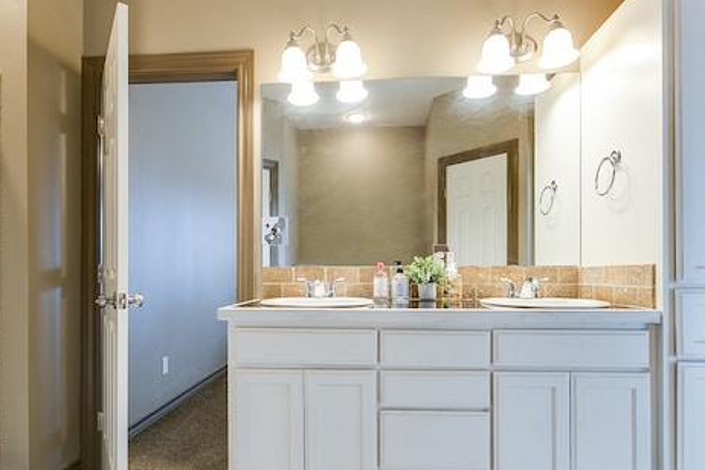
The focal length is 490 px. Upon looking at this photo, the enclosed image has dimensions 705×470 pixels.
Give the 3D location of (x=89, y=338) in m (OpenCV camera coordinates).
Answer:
(-1.22, 0.48, 2.18)

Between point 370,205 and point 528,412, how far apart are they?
1.11 m

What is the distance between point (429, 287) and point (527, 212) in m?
0.58

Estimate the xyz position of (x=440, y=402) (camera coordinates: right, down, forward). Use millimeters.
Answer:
(286, 548, 1569)

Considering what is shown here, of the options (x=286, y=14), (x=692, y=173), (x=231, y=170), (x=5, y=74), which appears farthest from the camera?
(x=231, y=170)

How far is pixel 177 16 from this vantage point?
2.31 m

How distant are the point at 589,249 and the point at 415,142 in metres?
0.87

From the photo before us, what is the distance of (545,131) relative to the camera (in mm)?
2222

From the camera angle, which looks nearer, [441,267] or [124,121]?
[124,121]

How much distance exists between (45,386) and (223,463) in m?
0.93

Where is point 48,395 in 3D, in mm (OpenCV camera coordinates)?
(-1295, 684, 1982)

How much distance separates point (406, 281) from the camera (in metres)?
2.04

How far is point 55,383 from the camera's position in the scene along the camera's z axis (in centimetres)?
203

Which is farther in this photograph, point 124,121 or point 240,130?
point 240,130

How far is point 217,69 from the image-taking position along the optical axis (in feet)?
7.48

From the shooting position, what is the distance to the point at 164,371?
10.2 ft

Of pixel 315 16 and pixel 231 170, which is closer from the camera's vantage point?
pixel 315 16

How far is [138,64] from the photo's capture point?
229 centimetres

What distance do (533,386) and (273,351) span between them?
853 mm

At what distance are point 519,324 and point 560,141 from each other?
101 centimetres

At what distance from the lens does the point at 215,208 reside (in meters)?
4.17

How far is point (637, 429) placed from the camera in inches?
60.4

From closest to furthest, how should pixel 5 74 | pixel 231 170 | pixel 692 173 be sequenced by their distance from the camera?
1. pixel 692 173
2. pixel 5 74
3. pixel 231 170
